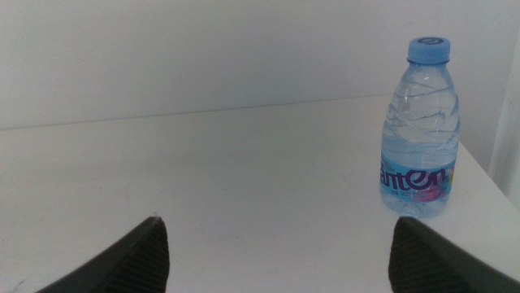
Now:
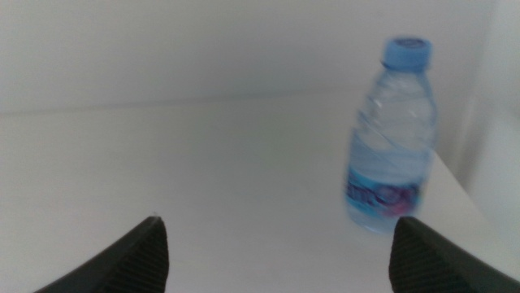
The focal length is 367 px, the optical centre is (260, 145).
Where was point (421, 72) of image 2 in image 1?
[441, 64]
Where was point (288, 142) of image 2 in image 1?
[324, 145]
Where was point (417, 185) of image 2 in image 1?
[445, 171]
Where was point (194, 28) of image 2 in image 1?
[236, 47]
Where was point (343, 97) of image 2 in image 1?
[376, 104]
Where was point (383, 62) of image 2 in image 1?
[407, 58]
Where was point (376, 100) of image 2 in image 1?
[403, 94]
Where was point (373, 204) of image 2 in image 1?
[405, 190]
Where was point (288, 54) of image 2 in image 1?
[322, 66]
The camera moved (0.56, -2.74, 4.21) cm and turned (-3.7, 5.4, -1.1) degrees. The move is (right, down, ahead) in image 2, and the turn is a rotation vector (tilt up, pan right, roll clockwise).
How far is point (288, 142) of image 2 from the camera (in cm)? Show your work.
In image 1: (324, 145)
Lens distortion: small
With the camera's turn undone = (324, 145) rotated by (3.7, -5.4, 1.1) degrees = (289, 122)
Shift in y = 122 - 142 = -20 px
Pixels from centre = 122 - 145 = -23 px
Depth = (focal length × move down - pixels from centre × move ahead) / shift = (367 × (-2.74) - (-23) × 4.21) / (-20) = (-1005.58 - (-96.83)) / (-20) = -908.75 / (-20) = 45.4 cm
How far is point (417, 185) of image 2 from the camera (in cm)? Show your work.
In image 1: (445, 171)
Lens distortion: small
With the camera's turn undone = (445, 171) rotated by (3.7, -5.4, 1.1) degrees = (403, 150)
Shift in y = 150 - 185 = -35 px
Pixels from centre = 150 - 145 = 5 px
Depth = (focal length × move down - pixels from centre × move ahead) / shift = (367 × (-2.74) - 5 × 4.21) / (-35) = (-1005.58 - 21.05) / (-35) = -1026.63 / (-35) = 29.3 cm
